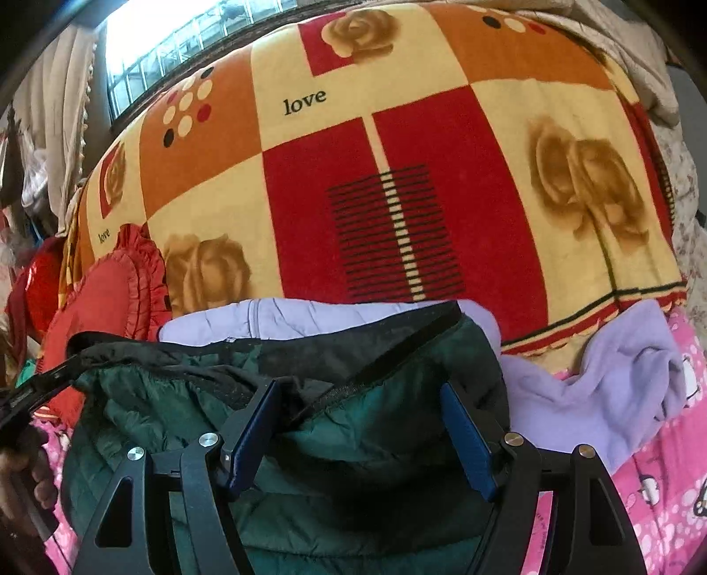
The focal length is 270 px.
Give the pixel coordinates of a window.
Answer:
[176,40]

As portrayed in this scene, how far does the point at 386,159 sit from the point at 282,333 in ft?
0.689

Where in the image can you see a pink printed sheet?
(653, 486)

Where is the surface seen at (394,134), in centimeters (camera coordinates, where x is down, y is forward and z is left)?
(-19.1, 24.5, -4.1)

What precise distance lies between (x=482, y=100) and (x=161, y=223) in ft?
1.563

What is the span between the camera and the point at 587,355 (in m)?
0.201

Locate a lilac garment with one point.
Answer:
(609, 389)

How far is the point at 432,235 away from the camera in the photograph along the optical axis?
25.7 centimetres

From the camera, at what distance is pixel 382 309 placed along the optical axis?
10.14 inches

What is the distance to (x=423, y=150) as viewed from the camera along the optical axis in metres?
0.241

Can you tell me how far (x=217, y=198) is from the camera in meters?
0.302

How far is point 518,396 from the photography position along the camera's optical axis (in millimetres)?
241

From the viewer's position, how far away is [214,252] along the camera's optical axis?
1.034ft

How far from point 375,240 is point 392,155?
0.095 m

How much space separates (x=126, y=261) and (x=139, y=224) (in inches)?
2.91

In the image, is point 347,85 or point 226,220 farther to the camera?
point 226,220

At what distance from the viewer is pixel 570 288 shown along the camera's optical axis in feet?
0.736

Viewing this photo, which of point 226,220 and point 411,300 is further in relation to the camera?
point 226,220

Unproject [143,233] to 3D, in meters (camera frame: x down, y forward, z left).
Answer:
(-0.140, 0.357, 0.374)
